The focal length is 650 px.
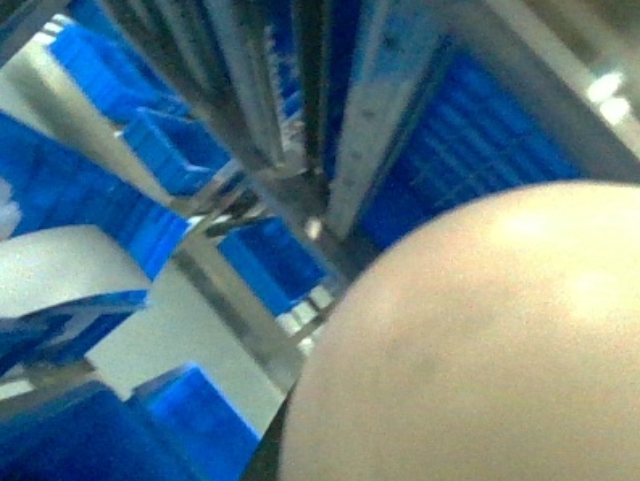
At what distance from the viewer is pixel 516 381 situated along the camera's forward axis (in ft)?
0.206

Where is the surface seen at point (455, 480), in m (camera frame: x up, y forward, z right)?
(-0.023, 0.062, 0.013)

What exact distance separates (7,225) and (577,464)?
0.802m

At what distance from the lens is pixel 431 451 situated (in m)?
0.064

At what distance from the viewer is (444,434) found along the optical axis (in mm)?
63

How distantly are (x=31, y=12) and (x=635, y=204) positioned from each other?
1039 mm

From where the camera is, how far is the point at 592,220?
2.86 inches

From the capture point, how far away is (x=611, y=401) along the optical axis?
6.0 cm

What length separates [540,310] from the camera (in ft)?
0.218

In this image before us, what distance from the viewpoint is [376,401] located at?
0.069 metres

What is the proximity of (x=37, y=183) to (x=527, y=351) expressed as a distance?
81.3cm

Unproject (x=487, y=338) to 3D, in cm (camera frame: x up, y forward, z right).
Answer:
(-1.0, 6.6, 1.7)

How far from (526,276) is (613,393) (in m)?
0.015

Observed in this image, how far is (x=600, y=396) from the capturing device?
0.060m

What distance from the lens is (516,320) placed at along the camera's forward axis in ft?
0.218

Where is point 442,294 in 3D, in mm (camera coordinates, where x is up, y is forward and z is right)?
(-6, 72, 14)
